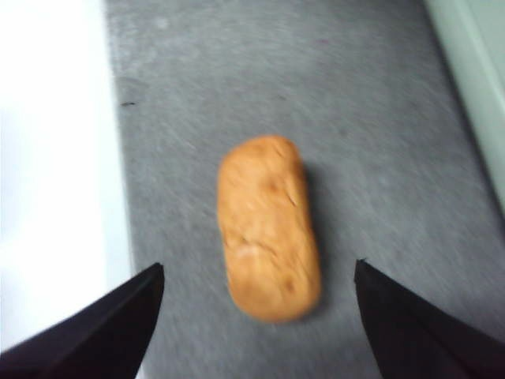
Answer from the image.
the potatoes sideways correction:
right by 0.4 centimeters
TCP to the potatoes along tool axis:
4.6 centimeters
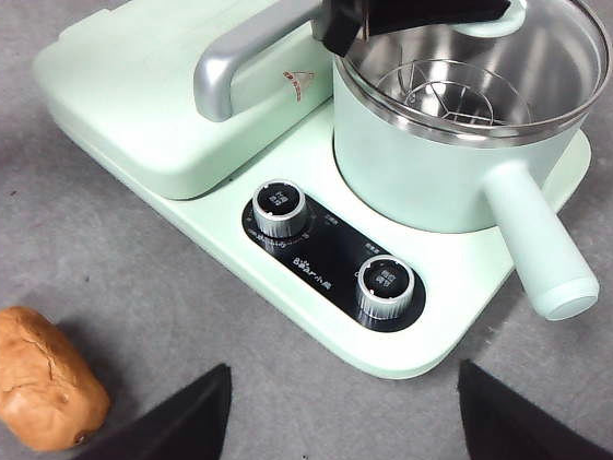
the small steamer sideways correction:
right by 5.3 centimeters
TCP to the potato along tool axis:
13.0 centimeters
